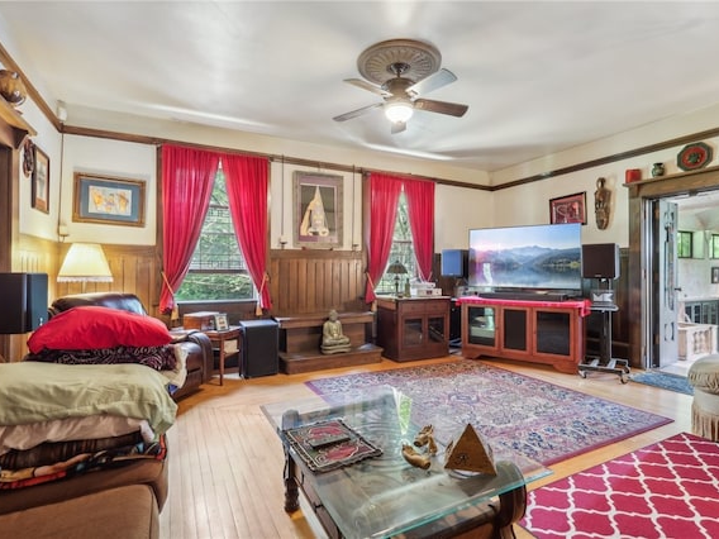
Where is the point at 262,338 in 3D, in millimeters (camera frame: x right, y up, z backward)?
(-1057, -758, -4261)

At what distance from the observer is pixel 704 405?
8.50 ft

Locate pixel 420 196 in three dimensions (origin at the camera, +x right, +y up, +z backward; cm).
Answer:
(93, 109, -577)

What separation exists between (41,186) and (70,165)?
787mm

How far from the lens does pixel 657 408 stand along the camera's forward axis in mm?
3164

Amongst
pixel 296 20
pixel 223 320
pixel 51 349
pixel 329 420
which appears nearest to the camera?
pixel 51 349

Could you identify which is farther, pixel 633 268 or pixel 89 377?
pixel 633 268

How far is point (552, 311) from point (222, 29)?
4219 millimetres

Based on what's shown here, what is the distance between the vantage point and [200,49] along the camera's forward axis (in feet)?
9.54

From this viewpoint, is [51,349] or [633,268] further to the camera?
[633,268]

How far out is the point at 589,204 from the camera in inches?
199

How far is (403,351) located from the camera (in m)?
4.92

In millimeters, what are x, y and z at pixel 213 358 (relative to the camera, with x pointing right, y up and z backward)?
(-1526, -936, -4084)

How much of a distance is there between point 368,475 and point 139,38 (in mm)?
3188

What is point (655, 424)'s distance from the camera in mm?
2808

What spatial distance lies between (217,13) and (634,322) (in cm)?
516

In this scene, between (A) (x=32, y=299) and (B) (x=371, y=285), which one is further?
(B) (x=371, y=285)

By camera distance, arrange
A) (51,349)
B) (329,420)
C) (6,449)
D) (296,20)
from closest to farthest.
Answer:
(6,449), (51,349), (329,420), (296,20)

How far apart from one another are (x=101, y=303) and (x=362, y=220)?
3.21 m

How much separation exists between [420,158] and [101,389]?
17.0 feet

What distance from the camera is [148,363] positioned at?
5.54 ft

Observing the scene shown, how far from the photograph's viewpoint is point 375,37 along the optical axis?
270 centimetres

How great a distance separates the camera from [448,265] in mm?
5541
